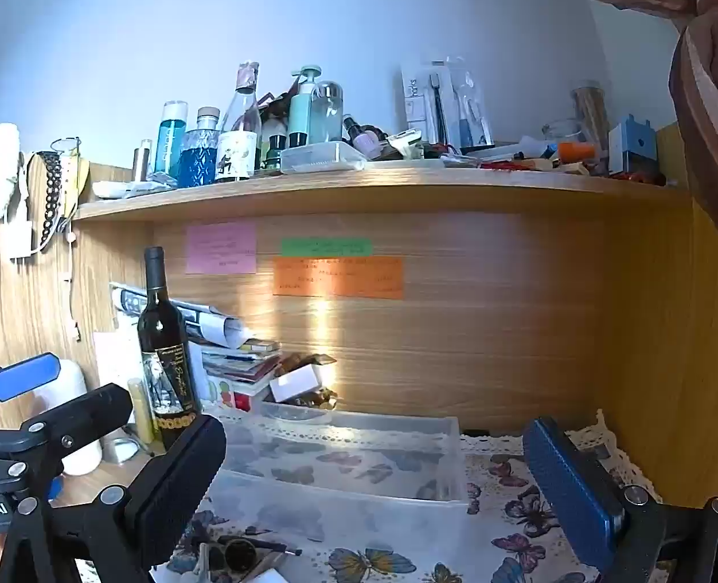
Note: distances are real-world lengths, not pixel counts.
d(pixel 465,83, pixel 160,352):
55 cm
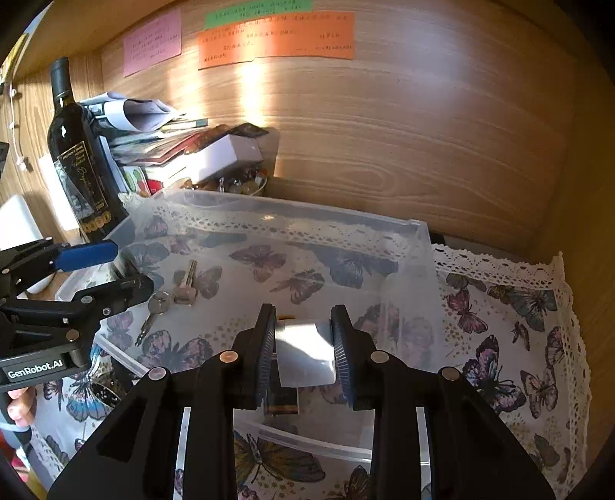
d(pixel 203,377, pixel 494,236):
38 cm
